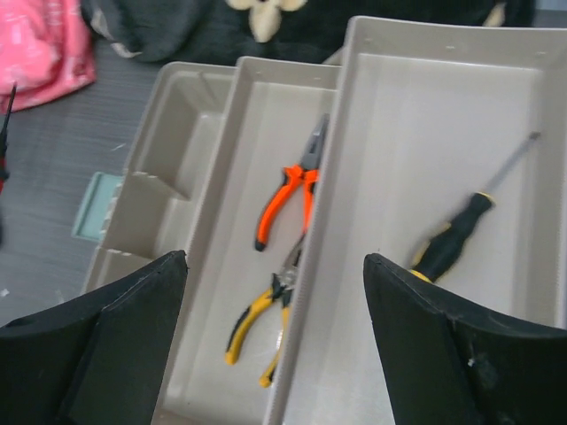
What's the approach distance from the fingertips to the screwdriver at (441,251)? approximately 5.5 centimeters
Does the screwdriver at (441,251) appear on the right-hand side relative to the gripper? yes
